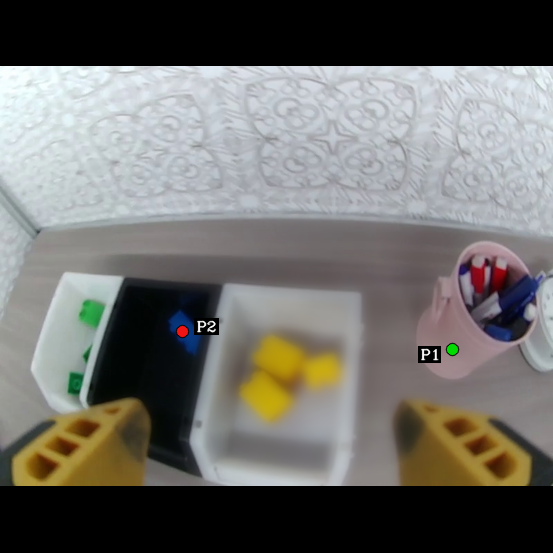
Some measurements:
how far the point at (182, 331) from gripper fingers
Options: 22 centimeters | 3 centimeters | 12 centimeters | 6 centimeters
22 centimeters
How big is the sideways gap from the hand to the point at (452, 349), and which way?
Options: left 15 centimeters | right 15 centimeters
right 15 centimeters
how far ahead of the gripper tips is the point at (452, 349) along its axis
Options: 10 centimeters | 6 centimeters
10 centimeters
